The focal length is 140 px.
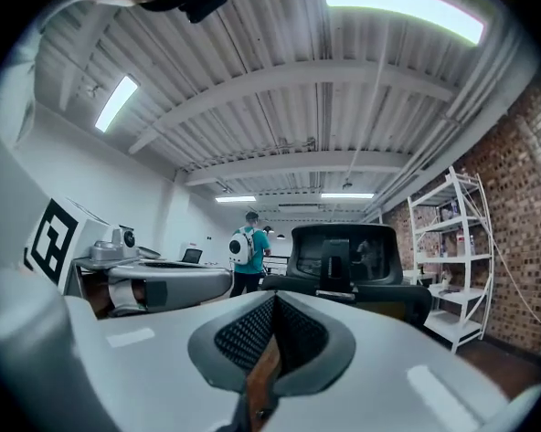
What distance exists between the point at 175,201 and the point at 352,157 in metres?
4.073

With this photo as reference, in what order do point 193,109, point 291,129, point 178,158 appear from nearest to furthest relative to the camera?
point 193,109, point 291,129, point 178,158

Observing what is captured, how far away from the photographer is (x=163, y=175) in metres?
2.959

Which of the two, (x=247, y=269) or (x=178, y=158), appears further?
(x=178, y=158)

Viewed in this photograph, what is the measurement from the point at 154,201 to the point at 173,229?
0.827 metres

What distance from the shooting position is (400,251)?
255.8 cm

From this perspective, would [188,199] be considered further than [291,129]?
Yes

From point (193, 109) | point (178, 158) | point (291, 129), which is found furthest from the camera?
point (178, 158)

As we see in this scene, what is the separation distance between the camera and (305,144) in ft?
7.575

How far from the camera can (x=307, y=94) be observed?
4.603ft

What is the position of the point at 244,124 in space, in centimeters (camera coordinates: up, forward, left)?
(148.3, 201.0, 43.2)

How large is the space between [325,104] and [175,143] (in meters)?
2.857

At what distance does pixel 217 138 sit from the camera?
91.21 inches

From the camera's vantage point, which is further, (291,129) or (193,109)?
(291,129)

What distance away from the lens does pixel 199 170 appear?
3.289 m

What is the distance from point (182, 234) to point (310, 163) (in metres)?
3.559

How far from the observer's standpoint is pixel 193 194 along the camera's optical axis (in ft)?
12.240

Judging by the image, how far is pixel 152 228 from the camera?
2764 millimetres

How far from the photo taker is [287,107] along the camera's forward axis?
163.5 centimetres

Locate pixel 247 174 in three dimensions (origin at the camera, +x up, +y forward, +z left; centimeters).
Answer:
(88.0, 288.4, 50.1)

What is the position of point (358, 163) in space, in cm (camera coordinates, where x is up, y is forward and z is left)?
(97.6, 215.0, -158.3)

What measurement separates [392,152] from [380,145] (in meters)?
0.350

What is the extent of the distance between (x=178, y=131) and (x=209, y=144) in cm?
64.7
